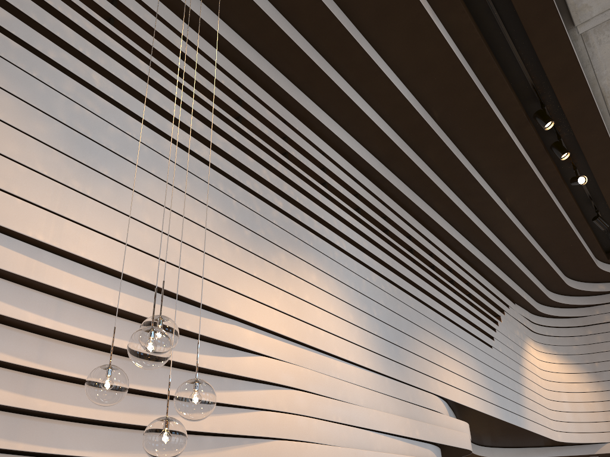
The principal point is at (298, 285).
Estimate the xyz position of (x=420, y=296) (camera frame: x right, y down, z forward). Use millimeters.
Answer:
(1399, 131, 6022)

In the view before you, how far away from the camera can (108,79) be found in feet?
10.6

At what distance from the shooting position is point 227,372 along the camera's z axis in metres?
3.35

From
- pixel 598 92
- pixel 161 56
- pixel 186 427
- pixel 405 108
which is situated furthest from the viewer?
pixel 598 92

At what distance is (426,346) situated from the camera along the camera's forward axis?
5755 millimetres

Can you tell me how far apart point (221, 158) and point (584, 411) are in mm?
8650

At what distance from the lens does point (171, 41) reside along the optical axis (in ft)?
12.6

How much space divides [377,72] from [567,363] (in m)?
7.31

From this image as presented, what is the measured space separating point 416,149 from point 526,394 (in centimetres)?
454

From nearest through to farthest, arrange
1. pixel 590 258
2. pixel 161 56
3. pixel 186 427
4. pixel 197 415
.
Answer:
pixel 197 415 < pixel 186 427 < pixel 161 56 < pixel 590 258

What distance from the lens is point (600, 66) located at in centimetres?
577

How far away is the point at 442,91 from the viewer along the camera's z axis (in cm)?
555

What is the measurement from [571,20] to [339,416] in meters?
4.53

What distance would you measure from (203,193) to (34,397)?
64.7 inches

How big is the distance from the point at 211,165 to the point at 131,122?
678 millimetres

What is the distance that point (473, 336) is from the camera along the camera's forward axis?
722cm

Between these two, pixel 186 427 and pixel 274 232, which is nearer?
pixel 186 427

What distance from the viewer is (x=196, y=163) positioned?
357 centimetres

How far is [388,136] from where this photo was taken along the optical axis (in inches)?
222

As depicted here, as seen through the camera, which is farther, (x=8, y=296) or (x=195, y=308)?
(x=195, y=308)

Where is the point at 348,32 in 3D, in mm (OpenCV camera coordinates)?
(441, -2239, 4646)

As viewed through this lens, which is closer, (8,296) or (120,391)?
(120,391)

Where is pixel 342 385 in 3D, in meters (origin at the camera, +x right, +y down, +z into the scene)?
(0.35, 0.80, 4.21)
